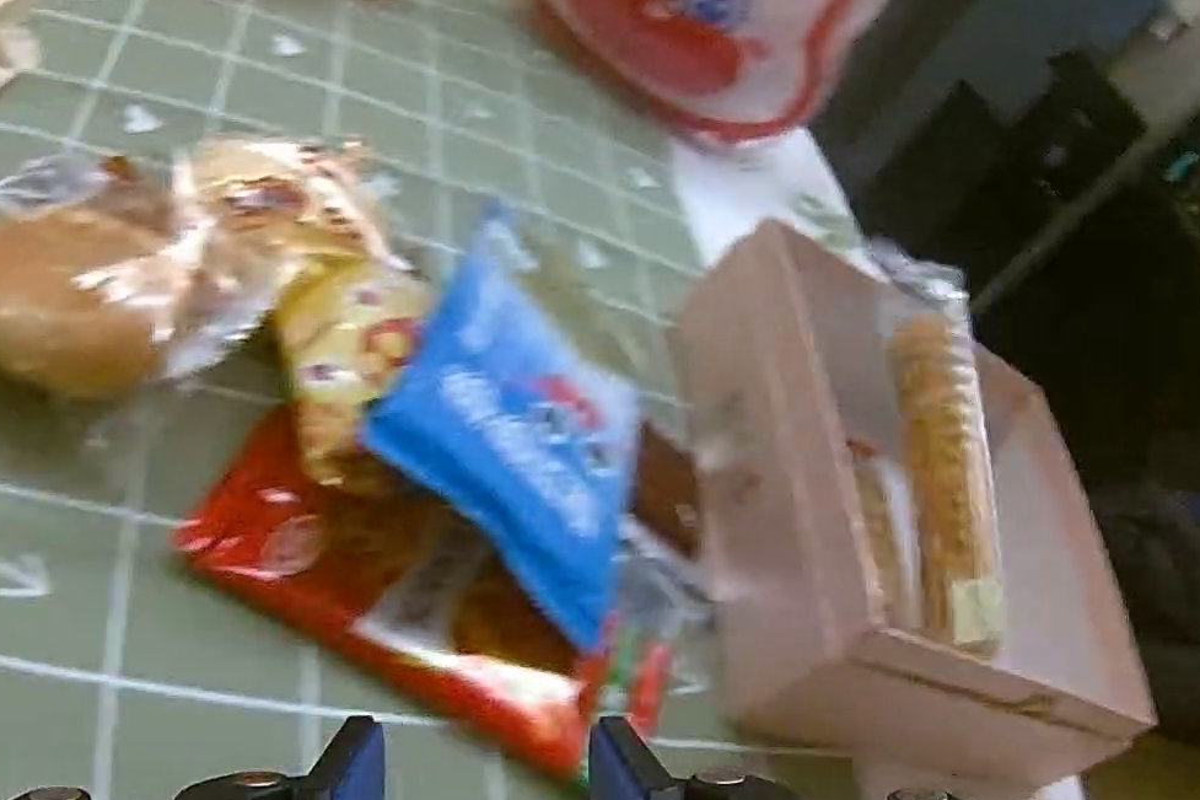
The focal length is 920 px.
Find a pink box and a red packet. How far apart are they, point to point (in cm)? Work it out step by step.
Pink box: pixel (784, 366), depth: about 31.2 cm
Red packet: pixel (394, 583), depth: about 24.0 cm
Difference in the image plane: about 14.8 cm
Depth difference = 31.2 - 24.0 = 7.2 cm
Total distance = sqrt(difference in the image plane^2 + depth difference^2) = sqrt(14.8^2 + 7.2^2) = 16.5 cm
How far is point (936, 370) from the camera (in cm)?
34.2
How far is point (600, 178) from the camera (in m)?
0.437
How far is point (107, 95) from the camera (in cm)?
30.6
